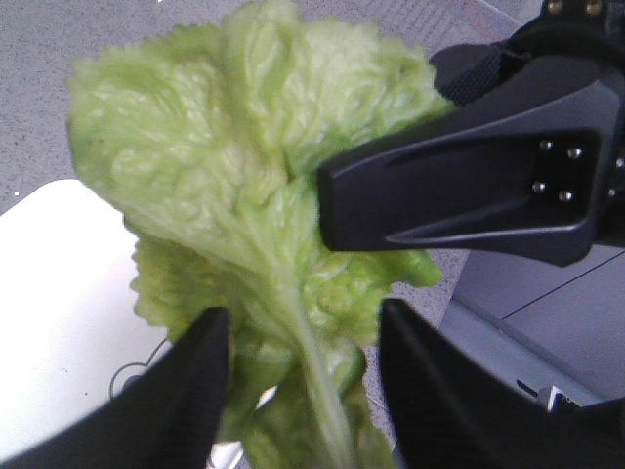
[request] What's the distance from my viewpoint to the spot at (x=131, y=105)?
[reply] Roughly 113 mm
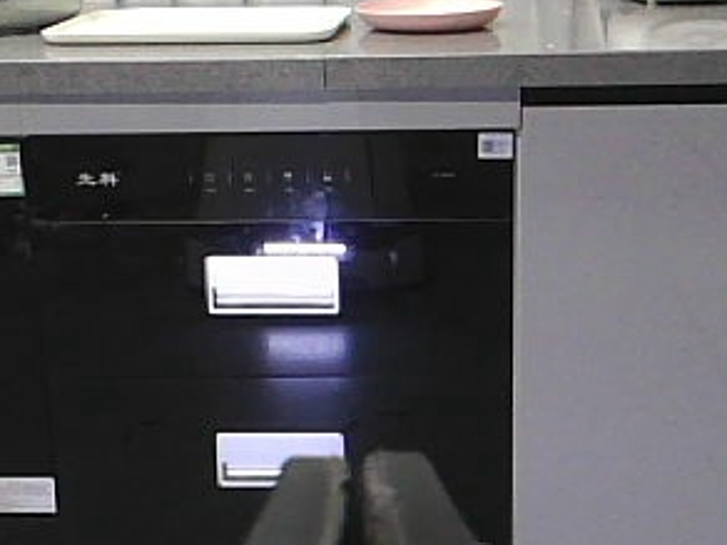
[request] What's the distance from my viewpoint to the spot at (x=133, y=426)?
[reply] Roughly 1599 mm
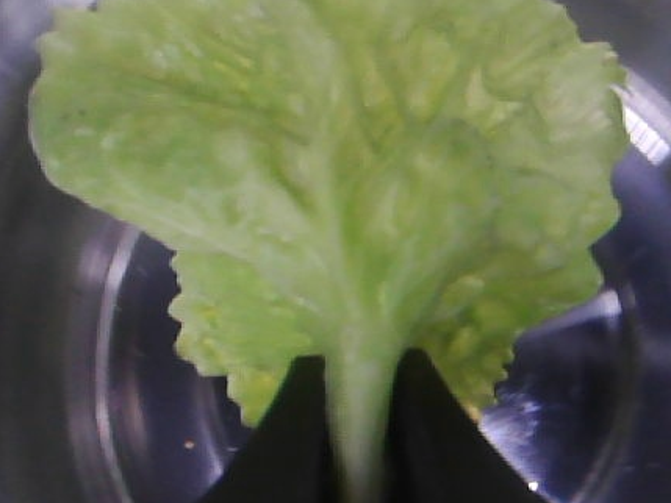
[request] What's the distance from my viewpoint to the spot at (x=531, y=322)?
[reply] Roughly 131 mm
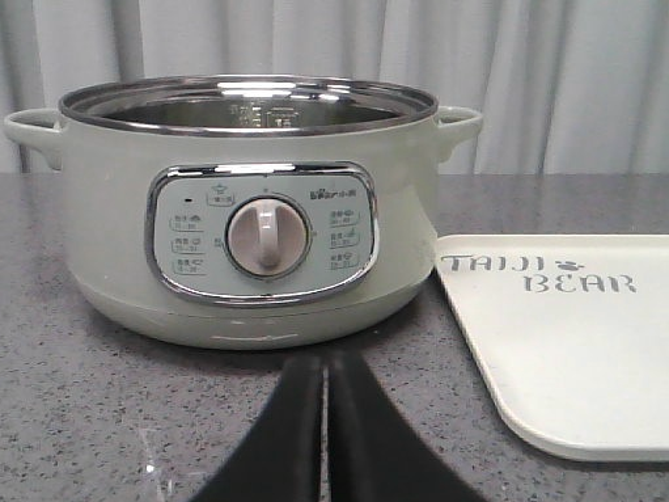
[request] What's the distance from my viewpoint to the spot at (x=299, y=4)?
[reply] Roughly 708 mm
